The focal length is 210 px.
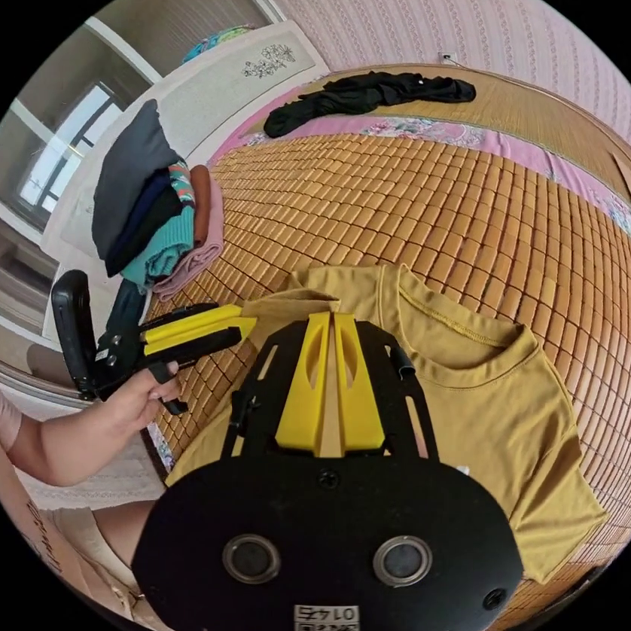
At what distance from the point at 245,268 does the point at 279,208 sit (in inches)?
4.89

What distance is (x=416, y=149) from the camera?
26.9 cm

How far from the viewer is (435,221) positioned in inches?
8.55

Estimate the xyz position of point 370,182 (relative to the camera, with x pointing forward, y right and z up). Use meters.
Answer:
(0.285, 0.083, 0.208)

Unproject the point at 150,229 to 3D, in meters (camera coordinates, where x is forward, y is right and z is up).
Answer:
(0.288, -0.290, 0.147)

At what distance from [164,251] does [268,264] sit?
0.187m

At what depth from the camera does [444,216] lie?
21.3 cm

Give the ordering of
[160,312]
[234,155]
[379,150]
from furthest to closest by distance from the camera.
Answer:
[234,155] → [160,312] → [379,150]

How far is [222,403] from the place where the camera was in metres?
0.262

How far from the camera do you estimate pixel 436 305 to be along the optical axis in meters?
0.190

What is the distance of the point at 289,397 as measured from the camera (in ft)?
0.239

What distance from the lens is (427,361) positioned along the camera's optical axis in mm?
178

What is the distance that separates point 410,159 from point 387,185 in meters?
0.081

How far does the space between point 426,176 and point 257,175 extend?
38.7 cm

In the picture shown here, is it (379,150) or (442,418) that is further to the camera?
(379,150)

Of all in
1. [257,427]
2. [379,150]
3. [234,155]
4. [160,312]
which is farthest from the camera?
[234,155]

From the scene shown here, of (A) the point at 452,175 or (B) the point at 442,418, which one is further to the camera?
(A) the point at 452,175

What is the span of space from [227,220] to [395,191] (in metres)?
0.347

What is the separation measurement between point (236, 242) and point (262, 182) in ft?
0.566

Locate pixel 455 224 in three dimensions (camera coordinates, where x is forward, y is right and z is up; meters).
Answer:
(0.204, 0.165, 0.110)

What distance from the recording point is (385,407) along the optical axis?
2.60 inches

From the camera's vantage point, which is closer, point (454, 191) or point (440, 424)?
point (440, 424)

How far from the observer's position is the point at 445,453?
0.143 m
